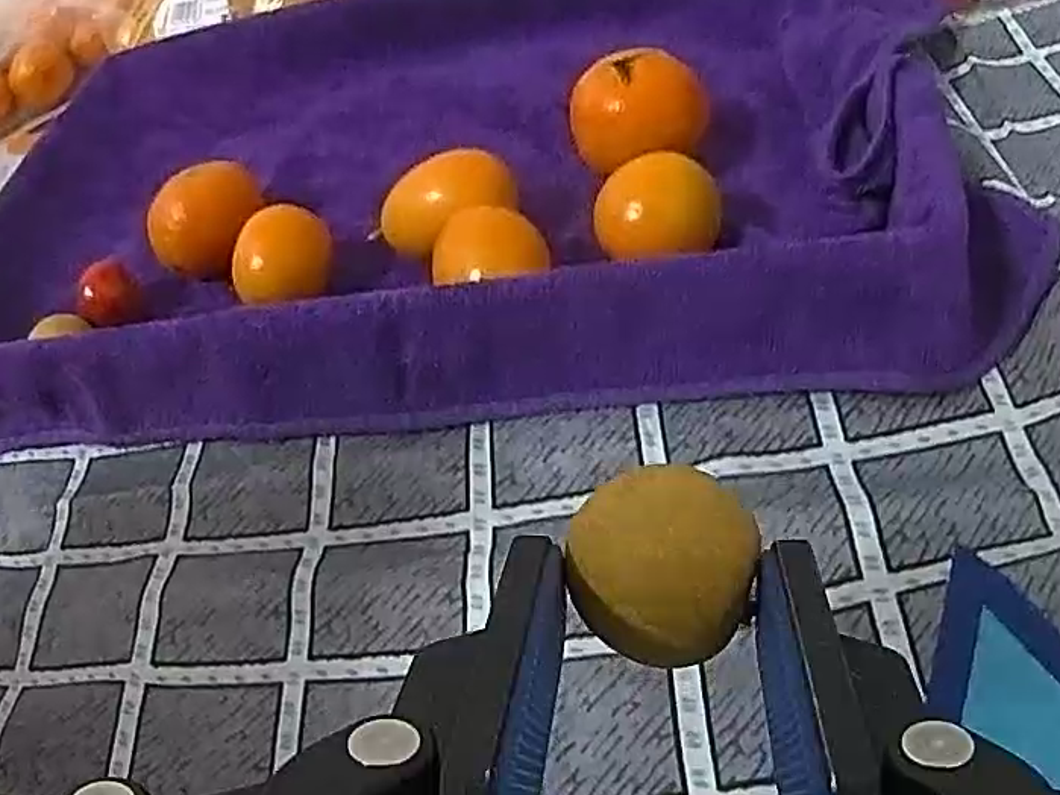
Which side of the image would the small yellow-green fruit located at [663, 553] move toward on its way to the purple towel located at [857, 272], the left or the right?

Right.

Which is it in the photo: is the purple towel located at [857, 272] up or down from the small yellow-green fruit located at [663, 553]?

Up.

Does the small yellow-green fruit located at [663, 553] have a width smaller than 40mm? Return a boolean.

True

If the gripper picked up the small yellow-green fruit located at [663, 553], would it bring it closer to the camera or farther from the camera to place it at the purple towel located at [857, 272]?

Farther.

